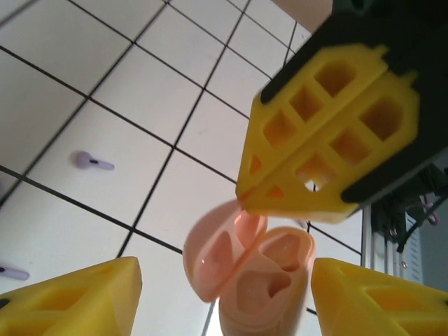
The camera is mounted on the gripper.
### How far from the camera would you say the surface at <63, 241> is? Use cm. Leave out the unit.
22.6

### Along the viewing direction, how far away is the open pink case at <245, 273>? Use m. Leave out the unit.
0.094

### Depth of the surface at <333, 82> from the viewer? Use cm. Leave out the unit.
9.0

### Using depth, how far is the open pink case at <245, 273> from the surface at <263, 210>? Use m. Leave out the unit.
0.022

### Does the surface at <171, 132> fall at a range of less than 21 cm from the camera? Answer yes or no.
no

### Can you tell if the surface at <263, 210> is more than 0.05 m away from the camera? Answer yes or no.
yes

